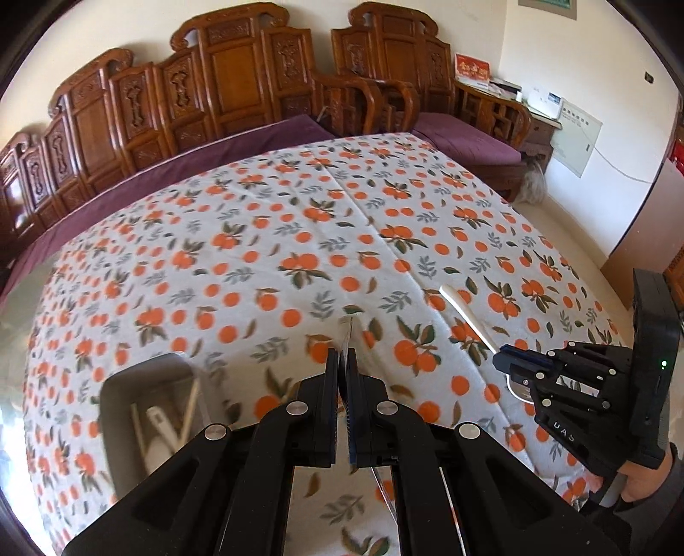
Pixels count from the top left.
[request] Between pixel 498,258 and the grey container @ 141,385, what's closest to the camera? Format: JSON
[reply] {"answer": "grey container @ 141,385"}
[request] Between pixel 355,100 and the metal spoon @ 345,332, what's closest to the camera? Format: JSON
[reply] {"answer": "metal spoon @ 345,332"}
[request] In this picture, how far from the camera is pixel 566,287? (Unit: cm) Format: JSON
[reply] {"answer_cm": 29.3}
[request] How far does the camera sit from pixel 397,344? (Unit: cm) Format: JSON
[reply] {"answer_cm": 25.0}
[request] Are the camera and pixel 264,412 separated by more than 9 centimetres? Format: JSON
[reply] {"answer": true}
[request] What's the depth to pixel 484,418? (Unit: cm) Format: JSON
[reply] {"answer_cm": 20.0}
